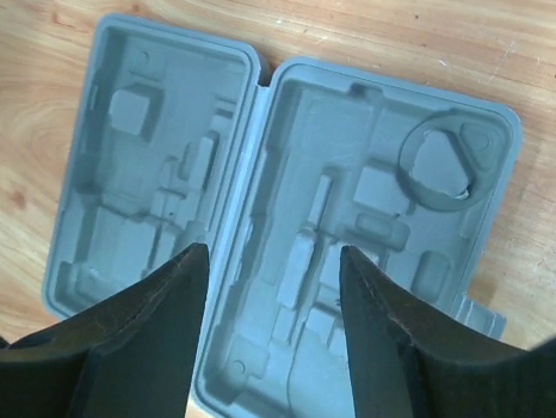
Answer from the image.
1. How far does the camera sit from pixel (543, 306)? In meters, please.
Roughly 0.208 meters.
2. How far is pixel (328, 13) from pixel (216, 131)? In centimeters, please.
Looks like 9.0 centimeters.
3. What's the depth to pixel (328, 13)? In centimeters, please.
24.6 centimeters.
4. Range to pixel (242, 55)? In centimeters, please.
The depth is 24.6 centimeters.
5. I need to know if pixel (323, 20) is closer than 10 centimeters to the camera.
No
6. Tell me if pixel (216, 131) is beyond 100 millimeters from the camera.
Yes
